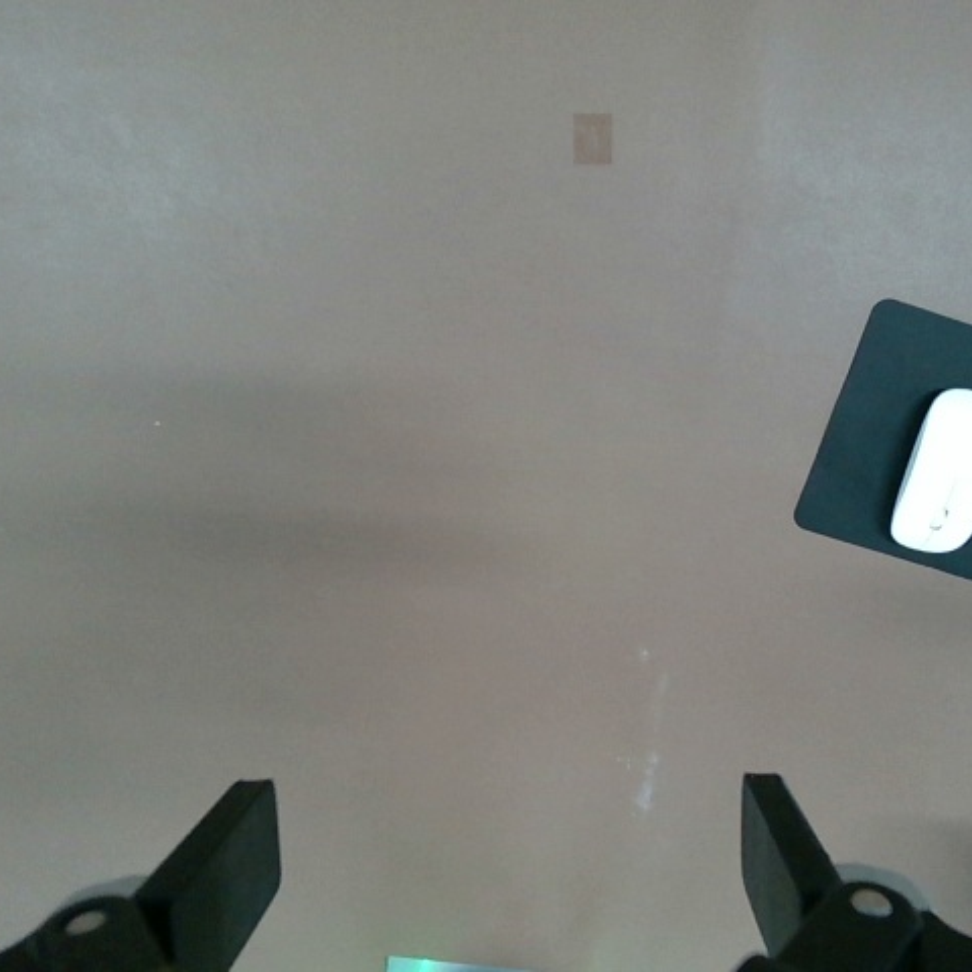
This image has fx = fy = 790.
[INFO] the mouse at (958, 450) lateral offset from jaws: Right by 263 millimeters.
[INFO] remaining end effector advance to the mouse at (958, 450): 343 millimeters.
